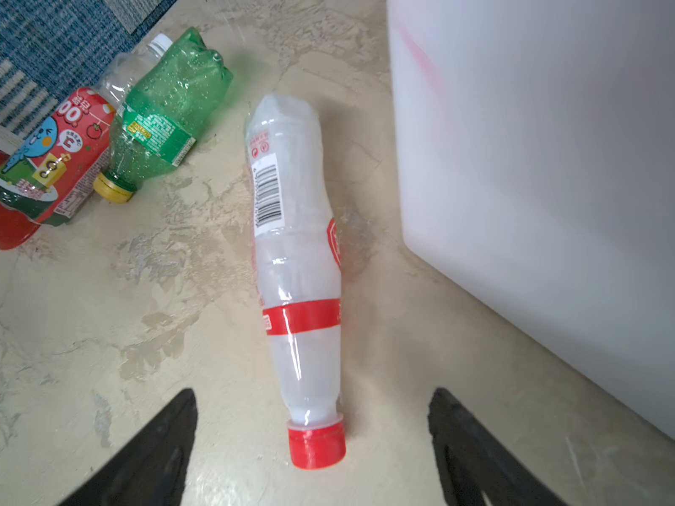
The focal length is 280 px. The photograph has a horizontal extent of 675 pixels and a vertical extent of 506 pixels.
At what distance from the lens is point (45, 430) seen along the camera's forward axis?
0.201 metres

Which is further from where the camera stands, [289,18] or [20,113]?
[20,113]

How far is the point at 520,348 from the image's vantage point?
16.8 centimetres

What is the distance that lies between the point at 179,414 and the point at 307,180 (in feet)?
0.420

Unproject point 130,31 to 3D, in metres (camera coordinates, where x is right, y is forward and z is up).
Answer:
(-0.316, 0.402, 0.314)

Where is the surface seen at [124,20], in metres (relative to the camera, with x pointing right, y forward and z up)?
(-0.316, 0.391, 0.321)

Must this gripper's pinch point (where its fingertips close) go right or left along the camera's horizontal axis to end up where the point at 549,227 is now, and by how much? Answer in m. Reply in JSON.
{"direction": "right", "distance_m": 0.068}

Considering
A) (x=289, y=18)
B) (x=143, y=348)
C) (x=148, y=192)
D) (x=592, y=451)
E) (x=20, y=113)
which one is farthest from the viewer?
(x=20, y=113)

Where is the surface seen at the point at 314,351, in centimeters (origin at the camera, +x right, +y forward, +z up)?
(-1.3, 15.3, -4.9)

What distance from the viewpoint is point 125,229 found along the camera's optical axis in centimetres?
25.7

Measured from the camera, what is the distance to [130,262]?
9.53 inches

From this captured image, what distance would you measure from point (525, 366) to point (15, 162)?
1.350 ft

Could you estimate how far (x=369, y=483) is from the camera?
0.158 metres

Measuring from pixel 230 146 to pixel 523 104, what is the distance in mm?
258

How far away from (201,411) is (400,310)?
0.486ft

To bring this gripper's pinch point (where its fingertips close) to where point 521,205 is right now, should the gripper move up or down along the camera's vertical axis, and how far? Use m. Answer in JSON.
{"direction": "up", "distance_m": 0.063}

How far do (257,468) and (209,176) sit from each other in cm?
22.3

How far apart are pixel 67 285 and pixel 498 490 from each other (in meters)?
0.343

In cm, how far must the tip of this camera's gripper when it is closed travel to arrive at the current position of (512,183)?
8.9

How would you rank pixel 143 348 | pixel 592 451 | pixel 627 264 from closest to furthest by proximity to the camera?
pixel 627 264
pixel 592 451
pixel 143 348

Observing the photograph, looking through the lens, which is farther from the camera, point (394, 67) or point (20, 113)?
point (20, 113)

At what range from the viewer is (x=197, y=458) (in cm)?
17.7

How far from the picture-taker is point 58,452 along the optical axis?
0.193 metres

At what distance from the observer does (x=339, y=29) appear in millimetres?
296

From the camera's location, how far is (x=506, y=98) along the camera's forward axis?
0.214 feet

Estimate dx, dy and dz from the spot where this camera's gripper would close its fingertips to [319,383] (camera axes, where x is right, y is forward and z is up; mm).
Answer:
(-2, 58, -16)
